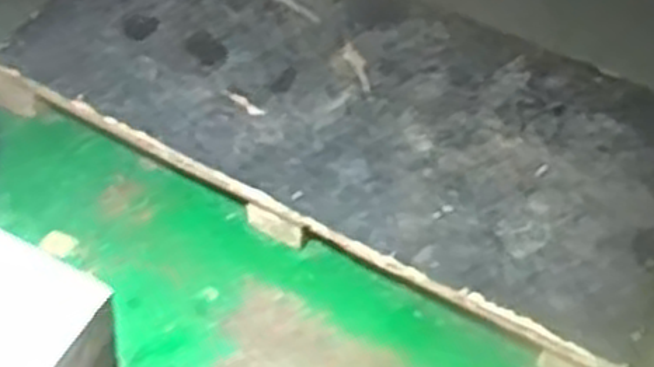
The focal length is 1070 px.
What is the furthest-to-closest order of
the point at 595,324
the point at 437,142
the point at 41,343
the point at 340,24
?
the point at 340,24 > the point at 437,142 > the point at 595,324 > the point at 41,343

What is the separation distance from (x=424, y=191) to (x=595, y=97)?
1.380 ft

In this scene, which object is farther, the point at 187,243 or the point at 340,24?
the point at 340,24

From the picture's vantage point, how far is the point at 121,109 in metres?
1.858

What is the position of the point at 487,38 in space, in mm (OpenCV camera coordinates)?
(308, -281, 2074)

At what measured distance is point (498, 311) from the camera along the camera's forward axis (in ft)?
5.542

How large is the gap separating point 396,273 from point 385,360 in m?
0.137

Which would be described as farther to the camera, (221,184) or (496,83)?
(496,83)

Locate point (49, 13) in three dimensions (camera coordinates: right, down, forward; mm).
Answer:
(-532, -326, 1995)

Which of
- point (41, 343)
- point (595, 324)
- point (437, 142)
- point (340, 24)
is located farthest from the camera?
point (340, 24)

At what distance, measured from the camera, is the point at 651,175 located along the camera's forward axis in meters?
1.908

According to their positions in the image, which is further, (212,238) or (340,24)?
(340,24)

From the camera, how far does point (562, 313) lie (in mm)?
1689

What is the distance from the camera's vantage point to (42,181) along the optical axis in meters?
1.850

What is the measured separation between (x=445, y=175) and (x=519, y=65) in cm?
32.0

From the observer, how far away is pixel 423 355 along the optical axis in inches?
68.04

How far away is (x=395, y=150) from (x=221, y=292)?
388mm

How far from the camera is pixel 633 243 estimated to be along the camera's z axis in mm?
1808

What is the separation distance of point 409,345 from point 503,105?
0.482m

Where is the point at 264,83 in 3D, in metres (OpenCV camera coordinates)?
(-0.114, -0.183, 1.934)

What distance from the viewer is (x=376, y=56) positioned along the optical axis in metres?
2.014

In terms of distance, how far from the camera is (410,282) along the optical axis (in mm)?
1732

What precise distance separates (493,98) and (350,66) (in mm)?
267
